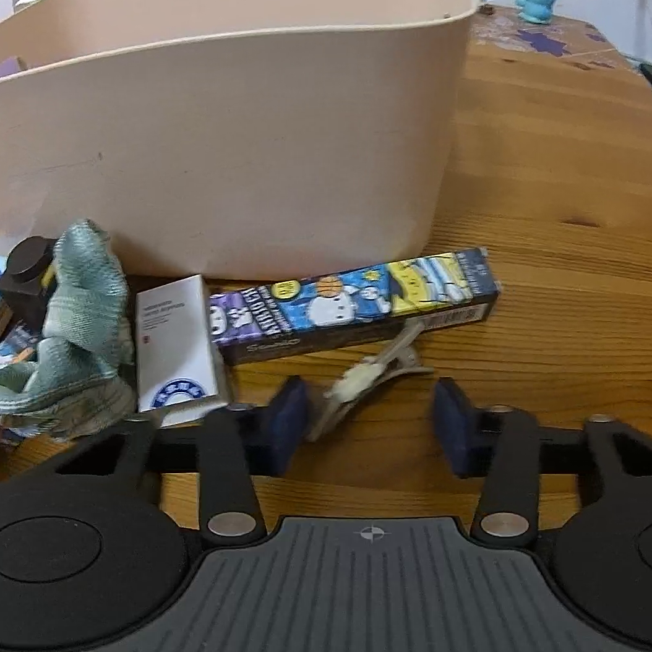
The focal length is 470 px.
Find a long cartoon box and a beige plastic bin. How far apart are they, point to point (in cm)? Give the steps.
Long cartoon box: at (297, 317), depth ≈ 16.6 cm
Beige plastic bin: at (245, 112), depth ≈ 12.4 cm
Gap in the image plane ≈ 6.2 cm
Depth gap = 16.6 - 12.4 = 4.2 cm
Straight-line distance = sqrt(gap in the image plane^2 + depth gap^2) = sqrt(6.2^2 + 4.2^2) = 7.5 cm
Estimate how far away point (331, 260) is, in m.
0.181
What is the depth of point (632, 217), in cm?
24.4
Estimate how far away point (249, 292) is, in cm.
17.2
